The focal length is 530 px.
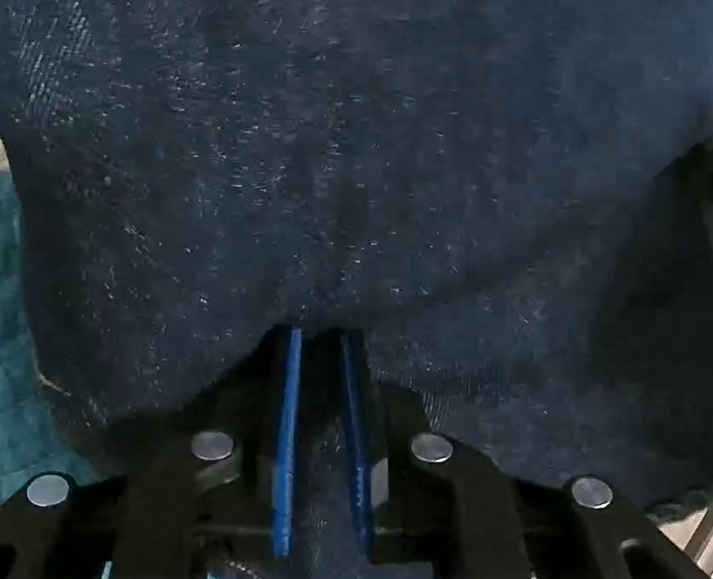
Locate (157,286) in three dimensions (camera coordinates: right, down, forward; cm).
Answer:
(-4.0, 0.0, 10.2)

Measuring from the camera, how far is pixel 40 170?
3.59 inches

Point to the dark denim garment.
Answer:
(338, 5)

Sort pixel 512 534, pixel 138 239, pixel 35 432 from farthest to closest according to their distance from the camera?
pixel 35 432, pixel 138 239, pixel 512 534

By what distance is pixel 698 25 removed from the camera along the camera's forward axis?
6.20 inches

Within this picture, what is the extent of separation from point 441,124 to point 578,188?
5.0 cm

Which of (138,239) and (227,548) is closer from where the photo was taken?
(227,548)

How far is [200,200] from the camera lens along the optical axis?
0.103 metres

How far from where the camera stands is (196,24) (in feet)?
0.317

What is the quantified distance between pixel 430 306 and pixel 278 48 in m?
0.070

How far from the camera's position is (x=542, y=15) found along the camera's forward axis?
0.132 metres

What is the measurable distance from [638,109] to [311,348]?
12.7cm

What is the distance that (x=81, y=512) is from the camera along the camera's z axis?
0.221ft

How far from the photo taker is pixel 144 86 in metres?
0.094

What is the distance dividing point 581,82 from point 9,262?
0.175 meters

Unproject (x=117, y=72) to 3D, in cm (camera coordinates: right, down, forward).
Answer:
(-4.7, -4.2, 9.1)

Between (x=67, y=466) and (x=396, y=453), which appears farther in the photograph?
(x=67, y=466)

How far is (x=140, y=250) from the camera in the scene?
0.100 meters
